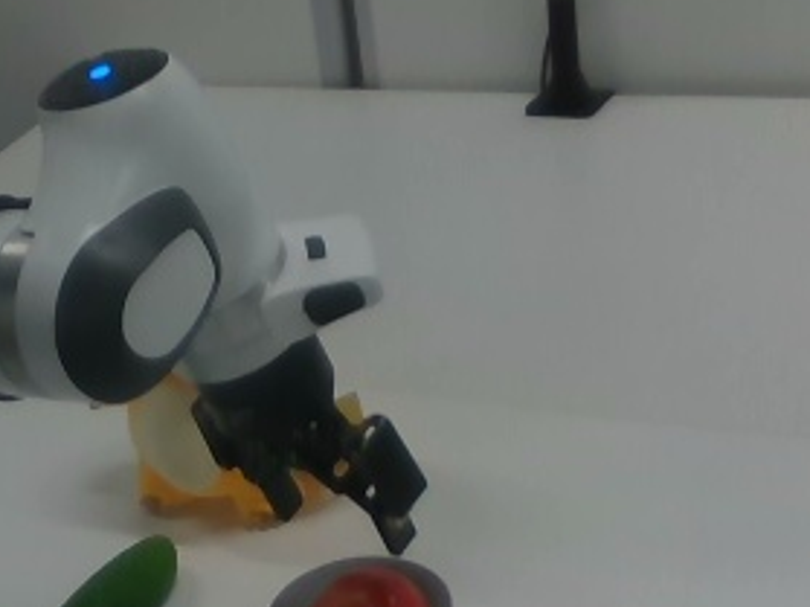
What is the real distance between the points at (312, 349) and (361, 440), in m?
0.057
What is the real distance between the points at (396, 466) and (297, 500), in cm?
13.4
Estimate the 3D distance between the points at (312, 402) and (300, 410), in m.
0.009
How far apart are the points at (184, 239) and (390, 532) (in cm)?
26.3
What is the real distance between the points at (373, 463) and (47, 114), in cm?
26.8
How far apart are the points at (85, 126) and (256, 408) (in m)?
0.200
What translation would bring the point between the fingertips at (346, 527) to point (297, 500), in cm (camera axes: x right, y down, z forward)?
-2.9, -1.5, 2.9
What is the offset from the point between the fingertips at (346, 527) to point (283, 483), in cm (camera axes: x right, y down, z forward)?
-3.8, -2.7, 1.6
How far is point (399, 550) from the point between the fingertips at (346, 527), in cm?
5.0
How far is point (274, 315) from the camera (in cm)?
92.9
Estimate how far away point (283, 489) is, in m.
1.101
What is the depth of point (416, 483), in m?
1.002
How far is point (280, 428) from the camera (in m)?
0.980
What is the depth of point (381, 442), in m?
0.981
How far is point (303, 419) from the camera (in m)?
0.982
